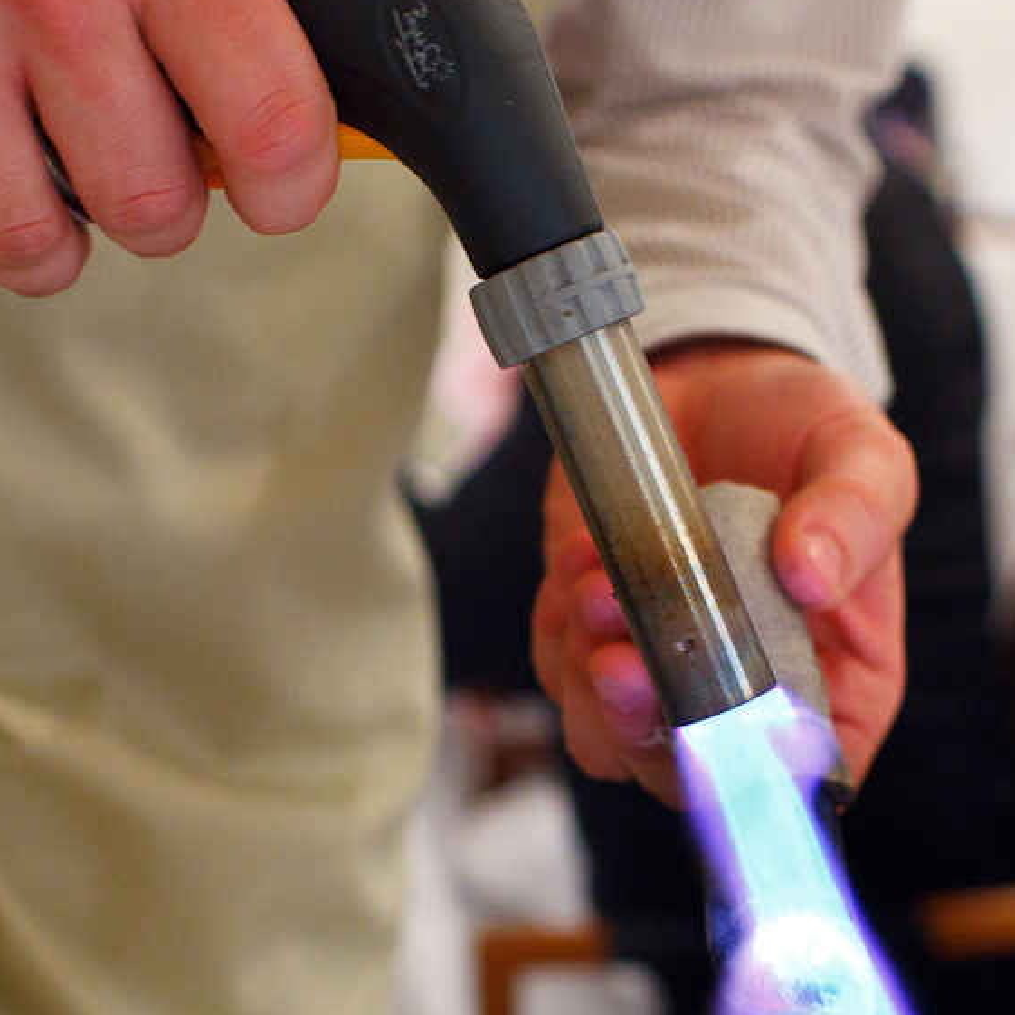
camera distance: the point at (85, 645) less than the point at (17, 156)? Answer yes or no. -> No
Along the viewing direction, how far away is the torch metal barrel at pixel (628, 469)? -> 59.3cm
The point at (339, 719) nearer to the lens than the point at (645, 464)? Answer yes or no. -> No
Give me the direct distance from the torch metal barrel at pixel (628, 469) to the point at (85, 645). -> 29.6cm
